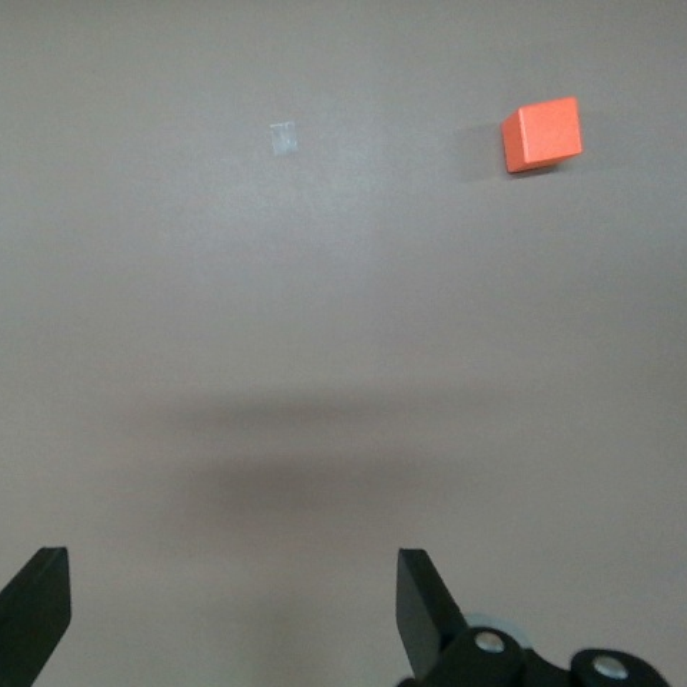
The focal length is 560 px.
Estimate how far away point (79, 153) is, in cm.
55.7
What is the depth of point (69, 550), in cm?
61.5
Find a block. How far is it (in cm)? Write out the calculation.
Position in the image: (541, 135)
Edge pixels: (536, 103), (548, 165)
Size in pixels = √((548 - 536)² + (165 - 103)²) = 63 px
Real size ≈ 5.4 cm
Depth = focal length × real size / size in pixels = 560 × 5.4 / 63 = 48.0 cm
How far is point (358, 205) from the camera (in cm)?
54.2
